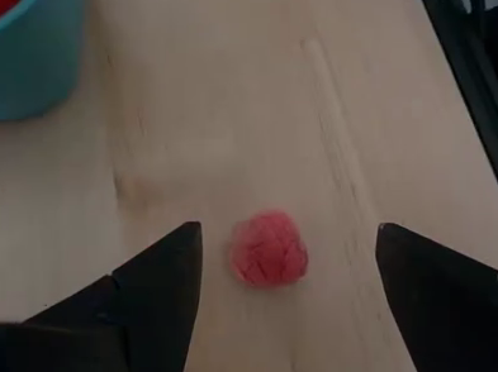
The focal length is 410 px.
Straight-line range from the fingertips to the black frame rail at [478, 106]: 13.0 cm.
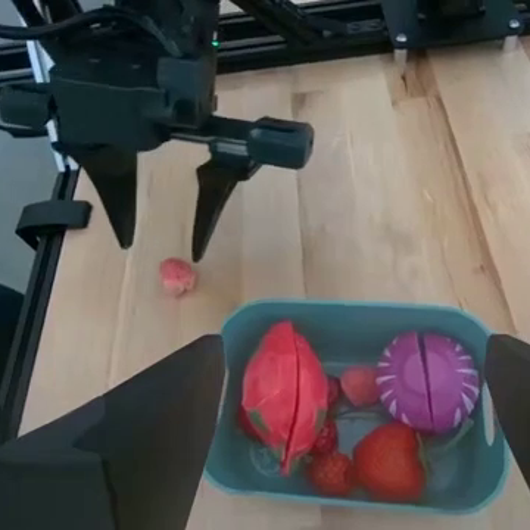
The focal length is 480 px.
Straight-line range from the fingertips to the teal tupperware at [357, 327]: 17.4 cm.
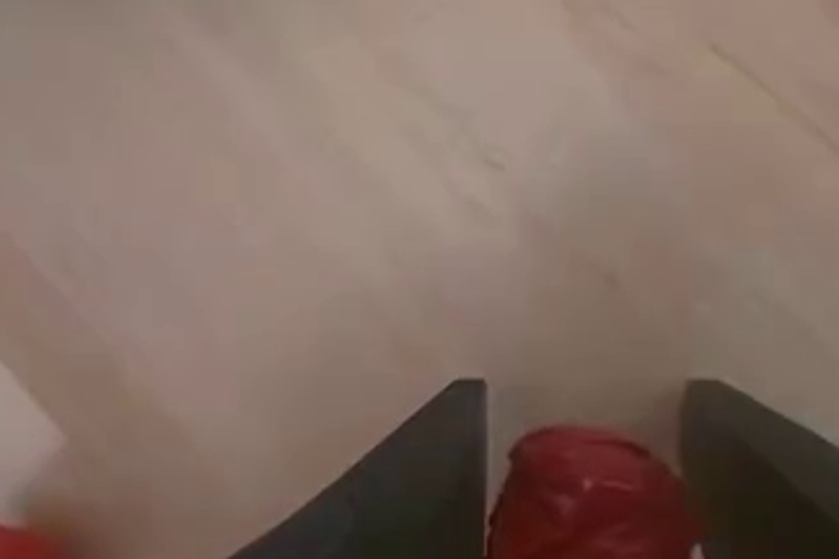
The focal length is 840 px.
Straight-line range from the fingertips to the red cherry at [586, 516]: 1.7 cm.
